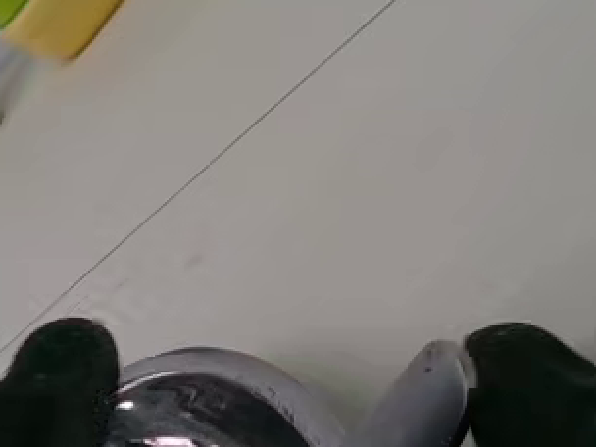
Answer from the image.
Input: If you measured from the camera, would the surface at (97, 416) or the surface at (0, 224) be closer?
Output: The surface at (97, 416)
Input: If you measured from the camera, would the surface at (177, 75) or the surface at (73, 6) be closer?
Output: The surface at (177, 75)
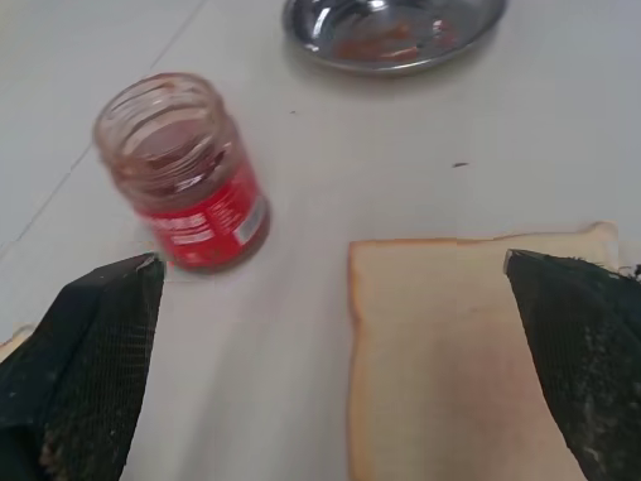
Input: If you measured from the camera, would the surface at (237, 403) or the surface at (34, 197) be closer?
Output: The surface at (237, 403)
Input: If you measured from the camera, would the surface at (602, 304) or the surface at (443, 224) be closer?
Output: The surface at (602, 304)
